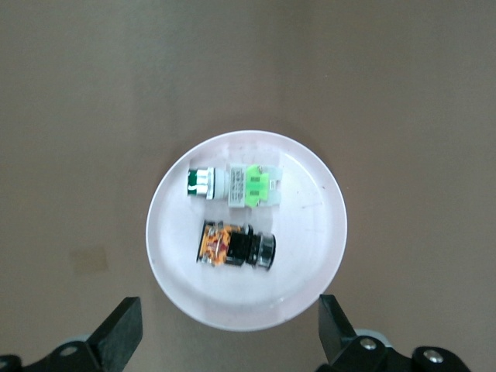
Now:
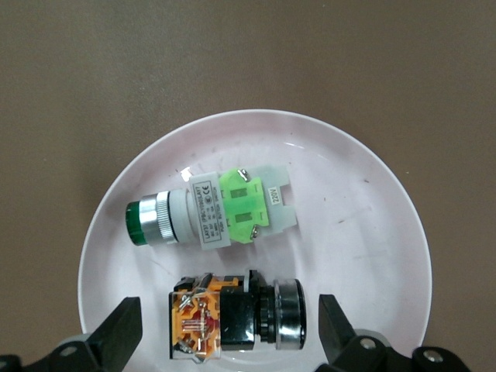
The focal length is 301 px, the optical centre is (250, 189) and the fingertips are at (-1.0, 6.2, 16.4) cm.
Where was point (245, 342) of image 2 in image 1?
[238, 261]
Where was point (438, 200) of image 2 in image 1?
[359, 208]
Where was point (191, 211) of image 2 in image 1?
[226, 183]
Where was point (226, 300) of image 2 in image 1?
[235, 236]
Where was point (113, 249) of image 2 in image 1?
[167, 194]
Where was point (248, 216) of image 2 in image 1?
[257, 193]
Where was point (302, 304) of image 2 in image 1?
[274, 249]
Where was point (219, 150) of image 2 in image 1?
[243, 149]
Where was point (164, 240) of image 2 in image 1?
[206, 196]
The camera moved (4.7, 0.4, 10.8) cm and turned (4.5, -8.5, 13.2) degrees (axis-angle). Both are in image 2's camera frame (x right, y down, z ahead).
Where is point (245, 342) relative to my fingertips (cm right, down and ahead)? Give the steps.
In image 1: (238, 261)
Lens distortion: small
With the camera's turn undone = (238, 261) rotated by (-4.5, 8.5, -13.2) degrees = (303, 283)
Parallax in y = 283 - 342 = -59 px
Pixels from centre = 283 - 189 = 94 px
Depth = (focal length · move down - pixels from centre · move ahead) / parallax = (301 · 0.4 - 94 · 10.8) / (-59) = (120.4 - 1015.2) / (-59) = -894.8 / (-59) = 15.2 cm
Right of the camera = (x - centre x) · depth / focal length = (245 - 250) · 15.2 / 301 = -0.3 cm
Down from the camera = (y - centre y) · depth / focal length = (342 - 189) · 15.2 / 301 = 7.7 cm
From the fingertips = (right, down, depth) - fingertips = (-0.3, 7.7, 15.2) - (-1.0, 6.2, 16.4) = (0.7, 1.5, -1.2) cm
Between the fingers? maybe
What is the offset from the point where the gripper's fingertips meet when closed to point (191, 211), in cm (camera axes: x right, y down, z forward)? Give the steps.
In image 1: (226, 183)
Lens distortion: small
With the camera's turn undone = (226, 183) rotated by (-4.5, 8.5, -13.2) degrees = (272, 207)
Parallax in x = 272 - 191 = 81 px
Pixels from centre = 272 - 250 = 22 px
Depth = (focal length · move right - pixels from centre · move ahead) / parallax = (301 · 4.7 - 22 · 10.8) / 81 = (1414.7 - 237.6) / 81 = 1177.1 / 81 = 14.5 cm
Right of the camera = (x - centre x) · depth / focal length = (191 - 250) · 14.5 / 301 = -2.8 cm
Down from the camera = (y - centre y) · depth / focal length = (211 - 189) · 14.5 / 301 = 1.1 cm
From the fingertips = (right, down, depth) - fingertips = (-2.8, 1.1, 14.5) - (-1.0, 6.2, 16.4) = (-1.8, -5.1, -1.9) cm
Between the fingers? no
